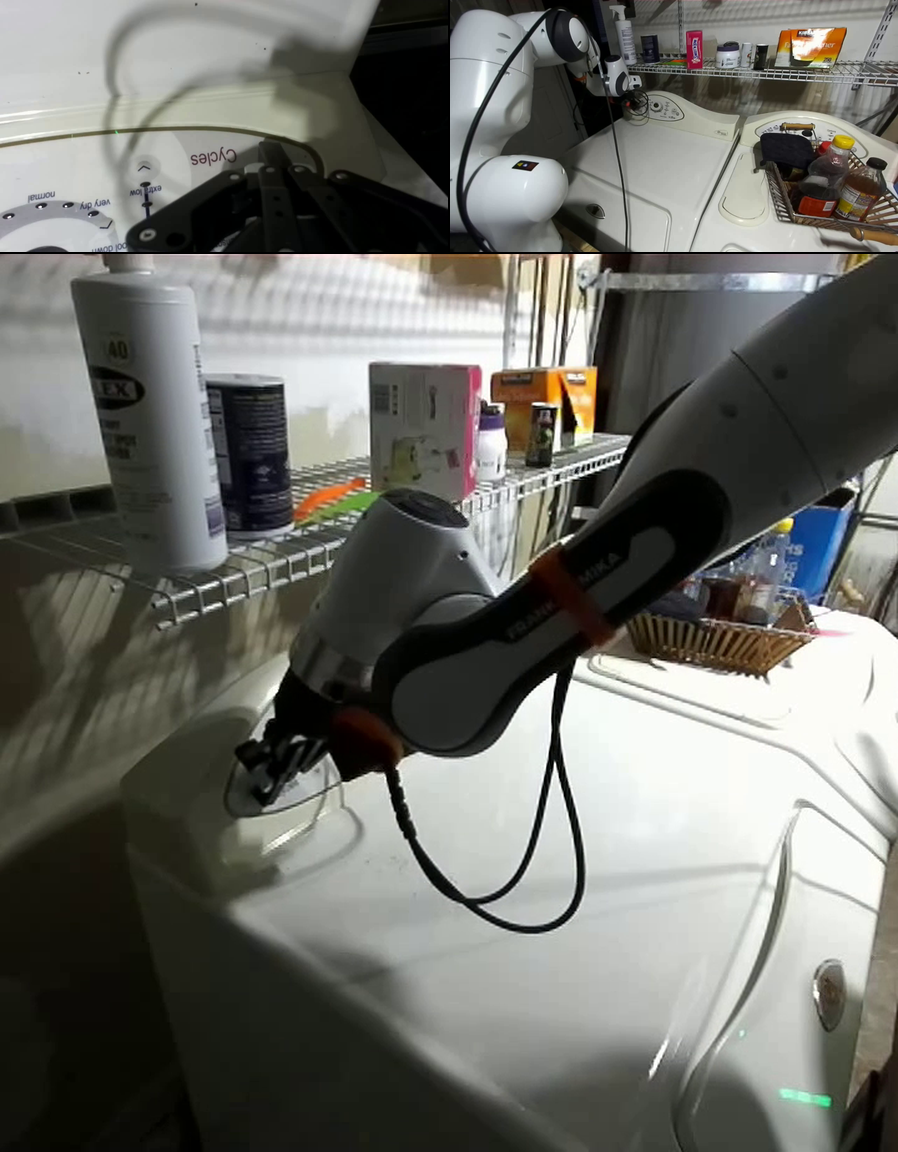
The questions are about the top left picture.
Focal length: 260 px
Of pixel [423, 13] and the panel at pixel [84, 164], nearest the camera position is the panel at pixel [84, 164].
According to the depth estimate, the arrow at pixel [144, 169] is 0.166 m from the camera.
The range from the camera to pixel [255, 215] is 0.127 m.
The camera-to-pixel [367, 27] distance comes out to 0.189 m.
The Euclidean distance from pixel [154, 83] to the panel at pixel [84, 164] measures 0.071 m.
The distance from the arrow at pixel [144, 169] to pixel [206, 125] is 0.050 m.
